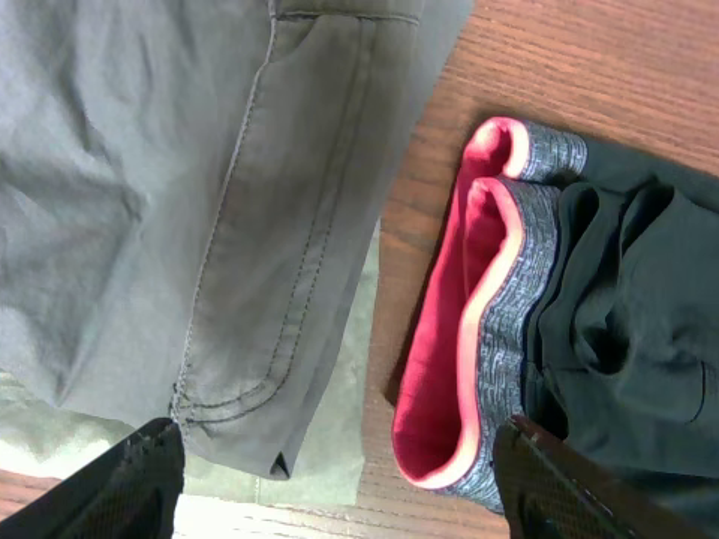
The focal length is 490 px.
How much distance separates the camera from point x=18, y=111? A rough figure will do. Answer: 18 cm
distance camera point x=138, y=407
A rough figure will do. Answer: 19 cm
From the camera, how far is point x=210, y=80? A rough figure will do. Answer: 19 cm
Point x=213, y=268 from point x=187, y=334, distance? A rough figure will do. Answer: 3 cm
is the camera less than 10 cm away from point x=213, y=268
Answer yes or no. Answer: no
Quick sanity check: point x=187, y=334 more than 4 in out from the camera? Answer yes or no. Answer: yes
